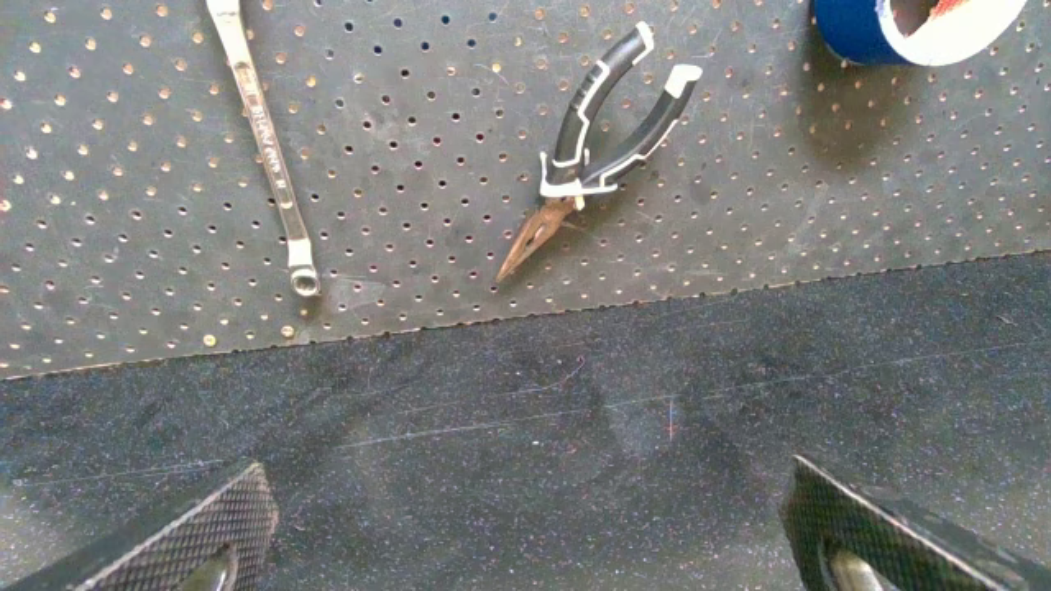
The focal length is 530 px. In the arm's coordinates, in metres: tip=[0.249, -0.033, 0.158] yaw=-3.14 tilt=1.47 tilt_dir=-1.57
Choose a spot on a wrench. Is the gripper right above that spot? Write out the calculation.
Wrench: pixel (263, 148)
Spot straight below the gripper: below the image
Error right in the image ≈ -0.157 m
Error up in the image ≈ 0.226 m
Image right, in the arm's axes = (cos(yaw), sin(yaw)) = (cos(-3.14), sin(-3.14)) = (-1.000, -0.002)
Image up, in the arm's axes = (-sin(yaw), cos(yaw)) = (0.002, -1.000)
Move = error right · image right + error up · image up = -0.157 · (-1.000, -0.002) + 0.226 · (0.002, -1.000) = (0.157, -0.226) m
Goal = tip + move = (0.249, -0.033) + (0.157, -0.226) = (0.406, -0.259) m
Distance to move = √(0.157² + (-0.226)²) = 0.275 m
Lined up (within 0.02 m)? 0.275 ≥ 0.02, so no
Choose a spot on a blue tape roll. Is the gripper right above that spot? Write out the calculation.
Blue tape roll: pixel (913, 27)
Spot straight below the gripper: below the image
Error right in the image ≈ 0.220 m
Error up in the image ≈ 0.304 m
Image right, in the arm's axes = (cos(yaw), sin(yaw)) = (cos(-3.14), sin(-3.14)) = (-1.000, -0.002)
Image up, in the arm's axes = (-sin(yaw), cos(yaw)) = (0.002, -1.000)
Move = error right · image right + error up · image up = 0.220 · (-1.000, -0.002) + 0.304 · (0.002, -1.000) = (-0.219, -0.304) m
Goal = tip + move = (0.249, -0.033) + (-0.219, -0.304) = (0.030, -0.337) m
Distance to move = √((-0.219)² + (-0.304)²) = 0.375 m
Lined up (within 0.02 m)? 0.375 ≥ 0.02, so no
